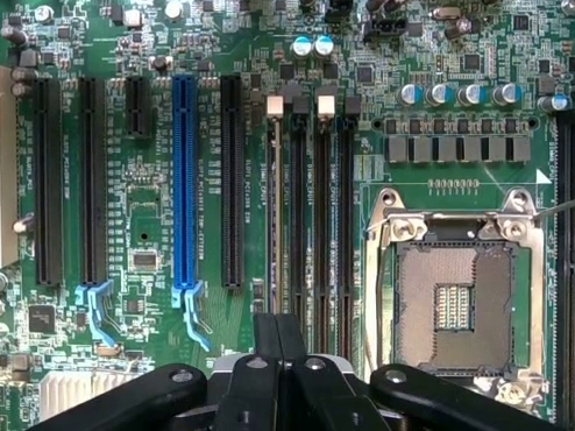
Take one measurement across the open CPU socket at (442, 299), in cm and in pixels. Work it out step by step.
Real size ~ 7.7 cm
Edge pixels: (366, 299), (544, 299)
Apparent size = 544 - 366 = 178 px
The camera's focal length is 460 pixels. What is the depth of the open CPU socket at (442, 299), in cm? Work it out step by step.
Distance = focal length * real size / apparent size = 460 * 7.7 / 178 = 19.9 cm
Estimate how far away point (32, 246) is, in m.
0.206
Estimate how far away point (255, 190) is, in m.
0.202
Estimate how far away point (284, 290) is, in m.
0.201
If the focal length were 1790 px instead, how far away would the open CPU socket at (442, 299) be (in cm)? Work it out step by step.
Distance = focal length * real size / apparent size = 1790 * 7.7 / 178 = 77.4 cm
